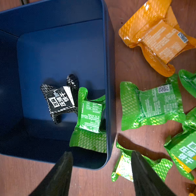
the spot at pixel (x=48, y=65) distance from lens (cm) = 19.7
3D dist the black cookie packet seen at (x=60, y=98) to the green packet seen at (x=89, y=118) (cm) = 5.4
true distance the spot at pixel (x=107, y=172) to the spot at pixel (x=95, y=108) (cm) = 11.0
the spot at pixel (x=116, y=70) ↔ the spot at pixel (x=48, y=65) distance (cm) = 11.9
farthest of the green packet seen at (x=89, y=118) and the spot at pixel (x=107, y=172) = spot at pixel (x=107, y=172)
the spot at pixel (x=140, y=122) vs the spot at pixel (x=72, y=71) closest = spot at pixel (x=140, y=122)
farther item, the spot at pixel (x=95, y=108) vs the spot at pixel (x=46, y=46) = spot at pixel (x=46, y=46)
the black cookie packet seen at (x=60, y=98) depth (cm) = 17.2
